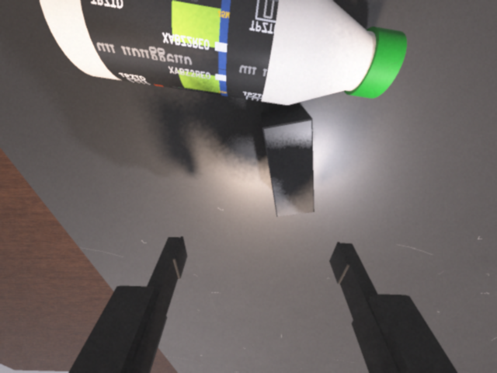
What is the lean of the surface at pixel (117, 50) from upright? 69 deg
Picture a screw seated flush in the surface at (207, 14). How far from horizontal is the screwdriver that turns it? 71 deg
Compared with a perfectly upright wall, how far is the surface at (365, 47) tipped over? 56 deg
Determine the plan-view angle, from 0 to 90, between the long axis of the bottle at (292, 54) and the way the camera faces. 85 deg
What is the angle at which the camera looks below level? 56 deg
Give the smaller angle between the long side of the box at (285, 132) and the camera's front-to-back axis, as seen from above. 14 deg
